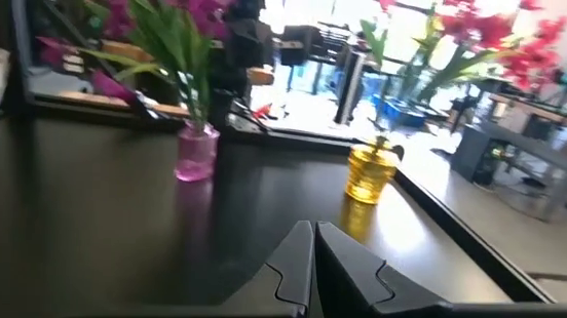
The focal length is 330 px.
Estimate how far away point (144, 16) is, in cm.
32.6
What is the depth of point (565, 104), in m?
3.09
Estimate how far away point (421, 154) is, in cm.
379.0
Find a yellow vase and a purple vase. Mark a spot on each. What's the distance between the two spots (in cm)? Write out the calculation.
Yellow vase: at (373, 163), depth ≈ 51.9 cm
Purple vase: at (197, 143), depth ≈ 47.7 cm
Offset in the image plane ≈ 26.3 cm
Depth offset = 51.9 - 47.7 = 4.2 cm
Total distance = √(offset in the image plane² + depth offset²) = √(26.3² + 4.2²) = 26.6 cm
